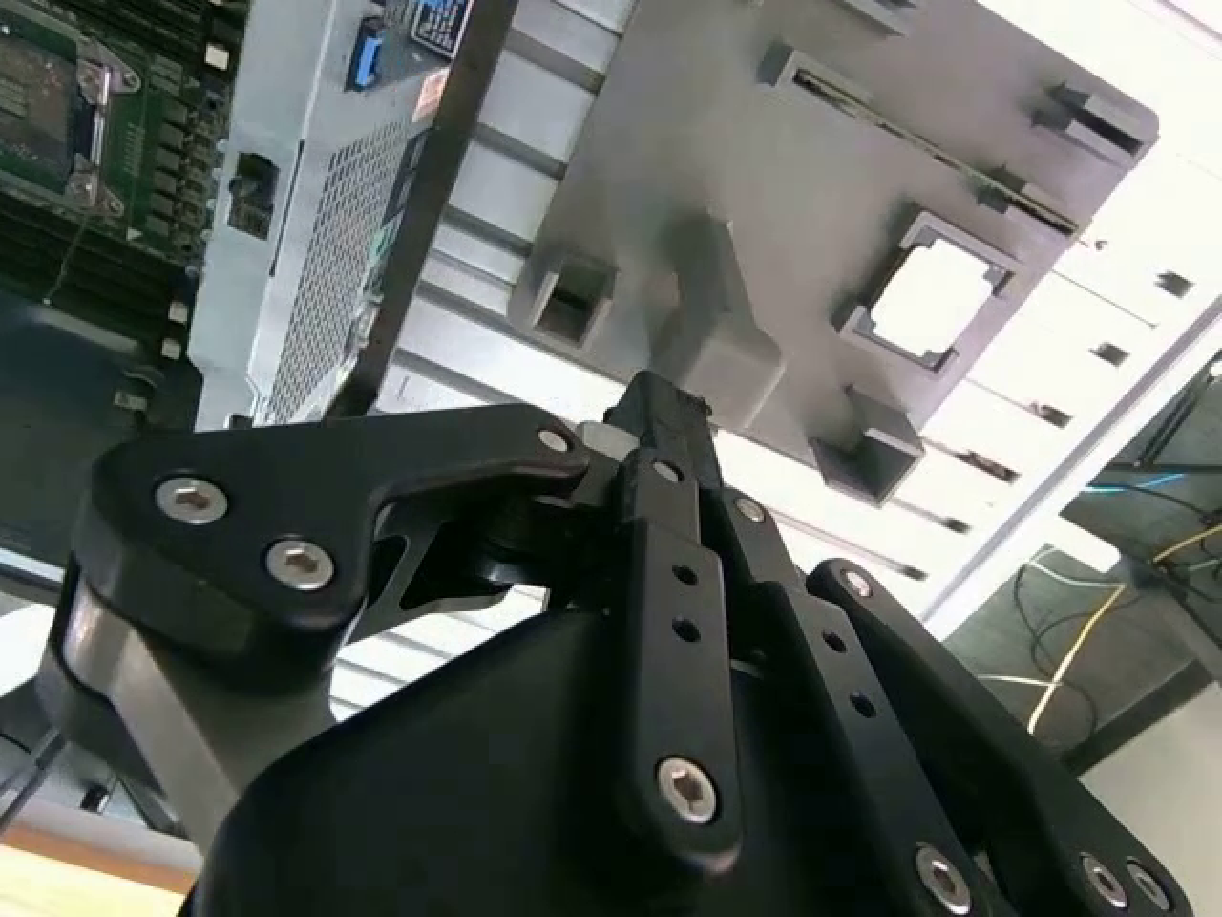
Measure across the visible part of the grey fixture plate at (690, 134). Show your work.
Actual size ≈ 21.6 cm
Opposite edges: (597, 101), (1028, 293)
Size in pixels = √((1028 − 597)² + (293 − 101)²) = 472 px
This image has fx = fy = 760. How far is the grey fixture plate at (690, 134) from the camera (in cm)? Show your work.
Distance from the camera = focal length × actual size ÷ size in pixels = 760 × 21.6 ÷ 472 = 34.8 cm
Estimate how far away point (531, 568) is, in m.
0.111
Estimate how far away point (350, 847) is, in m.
0.053
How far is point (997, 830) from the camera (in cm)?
8.8
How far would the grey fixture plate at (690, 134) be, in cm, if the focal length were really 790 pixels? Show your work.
Distance from the camera = focal length × actual size ÷ size in pixels = 790 × 21.6 ÷ 472 = 36.2 cm
